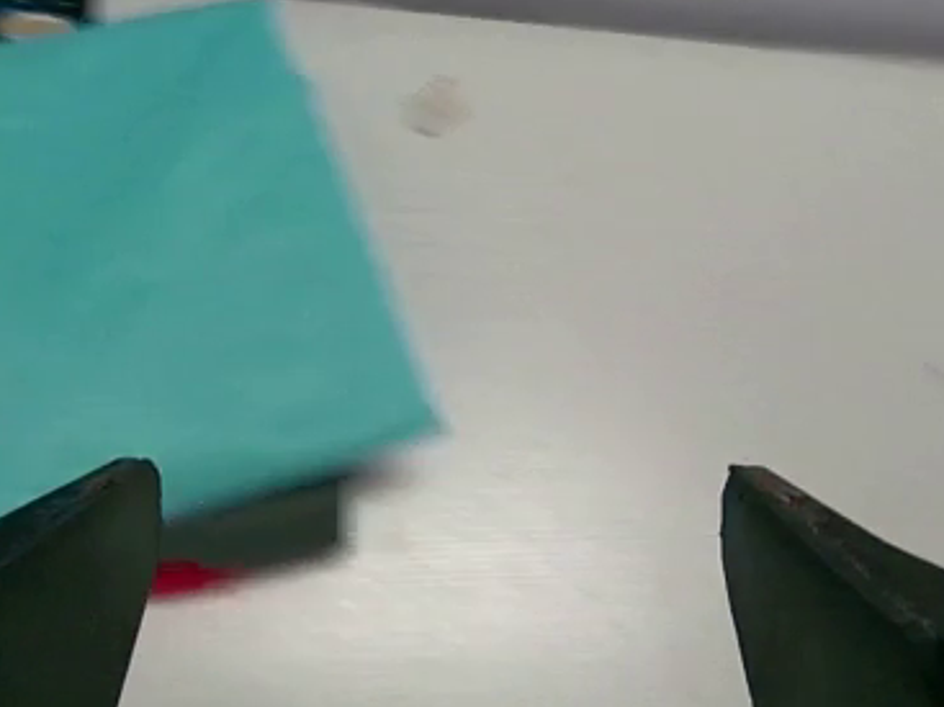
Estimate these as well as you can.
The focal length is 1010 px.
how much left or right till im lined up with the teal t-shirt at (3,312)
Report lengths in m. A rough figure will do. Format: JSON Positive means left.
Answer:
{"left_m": 0.15}
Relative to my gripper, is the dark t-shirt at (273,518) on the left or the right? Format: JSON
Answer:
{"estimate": "left"}
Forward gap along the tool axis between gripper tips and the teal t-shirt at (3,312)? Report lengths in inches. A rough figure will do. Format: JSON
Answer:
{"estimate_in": 6}
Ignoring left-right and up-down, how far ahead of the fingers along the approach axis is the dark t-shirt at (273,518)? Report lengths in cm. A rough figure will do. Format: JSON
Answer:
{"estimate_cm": 10}
